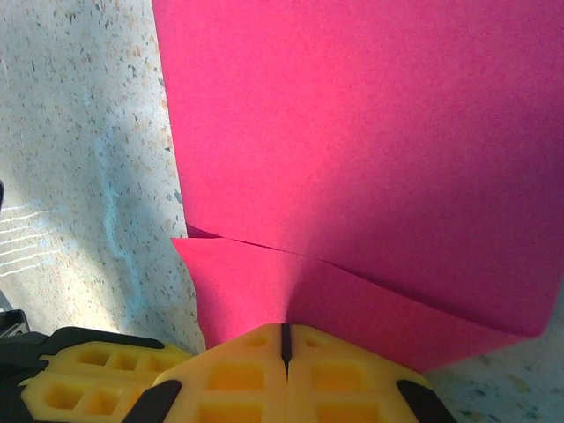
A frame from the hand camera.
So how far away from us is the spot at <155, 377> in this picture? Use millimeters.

~115 mm

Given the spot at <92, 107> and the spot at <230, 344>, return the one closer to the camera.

The spot at <230, 344>

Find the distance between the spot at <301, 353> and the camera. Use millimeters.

~72 mm

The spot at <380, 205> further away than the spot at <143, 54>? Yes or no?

No

